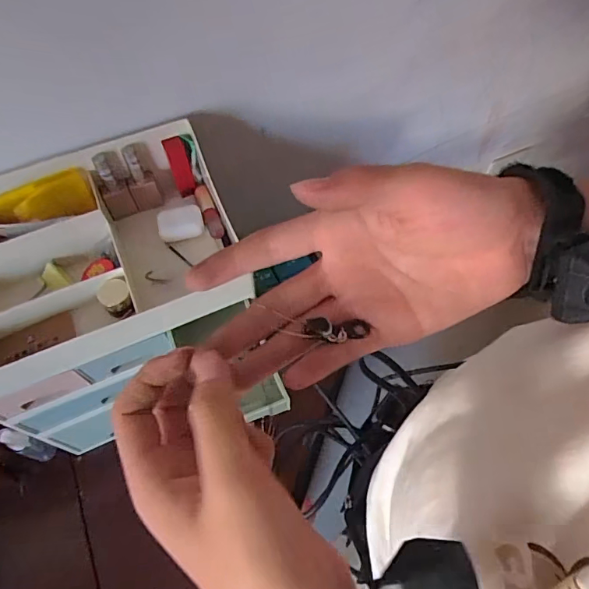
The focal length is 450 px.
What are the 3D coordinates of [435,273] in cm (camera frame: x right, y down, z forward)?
(7.0, -1.1, 22.6)

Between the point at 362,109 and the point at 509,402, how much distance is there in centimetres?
47.4

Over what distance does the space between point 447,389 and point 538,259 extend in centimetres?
13.3

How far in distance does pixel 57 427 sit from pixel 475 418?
50.4 centimetres

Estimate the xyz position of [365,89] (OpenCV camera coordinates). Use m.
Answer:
(0.094, -0.271, 0.602)

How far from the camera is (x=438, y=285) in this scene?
0.227m

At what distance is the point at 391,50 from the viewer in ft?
1.891

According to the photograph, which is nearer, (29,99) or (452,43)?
(29,99)

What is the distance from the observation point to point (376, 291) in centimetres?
22.5

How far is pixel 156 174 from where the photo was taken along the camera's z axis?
0.545 m

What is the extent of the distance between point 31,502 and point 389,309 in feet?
2.154

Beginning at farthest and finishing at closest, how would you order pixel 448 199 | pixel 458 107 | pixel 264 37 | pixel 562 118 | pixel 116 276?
1. pixel 562 118
2. pixel 458 107
3. pixel 264 37
4. pixel 116 276
5. pixel 448 199

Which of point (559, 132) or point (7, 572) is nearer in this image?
point (7, 572)

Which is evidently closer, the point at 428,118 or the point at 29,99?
the point at 29,99

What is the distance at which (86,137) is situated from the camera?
582 mm

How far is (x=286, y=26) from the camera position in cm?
52.3

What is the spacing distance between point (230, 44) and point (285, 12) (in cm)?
7.1

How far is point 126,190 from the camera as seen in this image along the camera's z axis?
52.5 cm

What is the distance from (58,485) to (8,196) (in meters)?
0.427

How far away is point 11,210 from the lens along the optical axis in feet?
1.608

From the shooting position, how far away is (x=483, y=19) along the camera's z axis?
586mm

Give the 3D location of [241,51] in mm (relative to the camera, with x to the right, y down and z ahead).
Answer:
(-62, -284, 531)

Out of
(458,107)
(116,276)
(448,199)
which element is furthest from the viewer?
(458,107)
